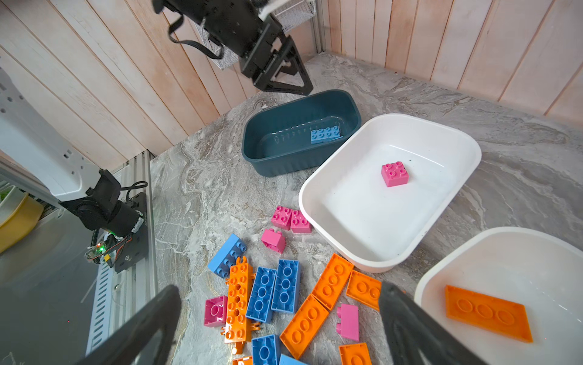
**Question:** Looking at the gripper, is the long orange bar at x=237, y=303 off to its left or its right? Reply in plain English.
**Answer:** The long orange bar at x=237, y=303 lies to the gripper's left.

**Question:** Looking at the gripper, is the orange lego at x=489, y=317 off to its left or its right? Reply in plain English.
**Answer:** The orange lego at x=489, y=317 lies to the gripper's right.

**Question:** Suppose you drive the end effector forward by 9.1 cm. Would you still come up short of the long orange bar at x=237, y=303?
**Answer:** Yes.

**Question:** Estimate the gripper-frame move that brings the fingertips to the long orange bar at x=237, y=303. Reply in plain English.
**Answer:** Measured from the fingertips in the gripper's frame, the long orange bar at x=237, y=303 lies 0.055 m to the left, 0.195 m down and 0.125 m forward.

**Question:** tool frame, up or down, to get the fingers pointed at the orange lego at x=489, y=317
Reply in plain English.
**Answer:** In the gripper's own frame, pointing straight at the orange lego at x=489, y=317 requires the gripper to move down.

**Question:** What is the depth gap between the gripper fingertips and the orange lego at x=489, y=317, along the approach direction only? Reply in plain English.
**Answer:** The approach-axis offset between the TCP and the orange lego at x=489, y=317 is 0.065 m.

